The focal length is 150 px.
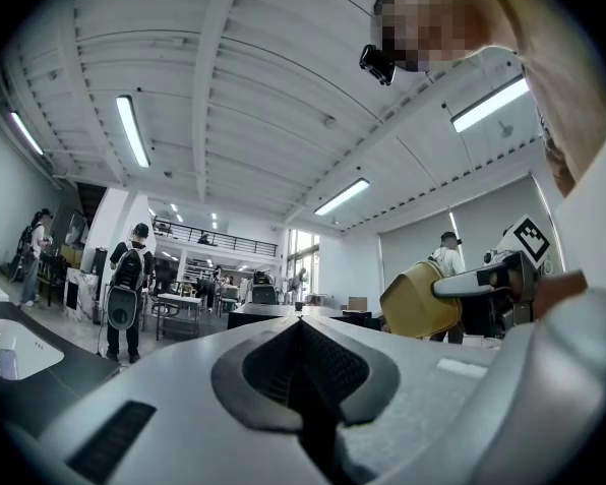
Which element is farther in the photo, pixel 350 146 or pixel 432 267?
pixel 350 146

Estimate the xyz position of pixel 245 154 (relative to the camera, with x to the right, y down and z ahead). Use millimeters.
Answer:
(-827, -1275, 1952)

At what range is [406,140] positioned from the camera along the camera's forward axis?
1561 millimetres

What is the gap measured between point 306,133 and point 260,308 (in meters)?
1.948

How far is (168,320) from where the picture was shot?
6.846ft

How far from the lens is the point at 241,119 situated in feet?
4.699

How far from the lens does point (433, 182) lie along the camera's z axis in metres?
2.193

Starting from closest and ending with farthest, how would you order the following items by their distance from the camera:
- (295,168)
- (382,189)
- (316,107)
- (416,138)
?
1. (316,107)
2. (416,138)
3. (295,168)
4. (382,189)

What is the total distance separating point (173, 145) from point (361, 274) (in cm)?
467.6

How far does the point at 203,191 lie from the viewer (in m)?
2.542

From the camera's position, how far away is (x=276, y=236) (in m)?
5.162

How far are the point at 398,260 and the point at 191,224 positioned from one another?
6166mm

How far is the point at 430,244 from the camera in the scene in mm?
2667

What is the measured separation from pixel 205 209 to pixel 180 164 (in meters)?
1.161

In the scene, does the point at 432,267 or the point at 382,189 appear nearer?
the point at 432,267

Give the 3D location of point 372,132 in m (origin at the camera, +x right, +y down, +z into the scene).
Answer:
(0.850, -1.330, 1.535)

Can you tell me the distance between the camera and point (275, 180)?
2.481 m
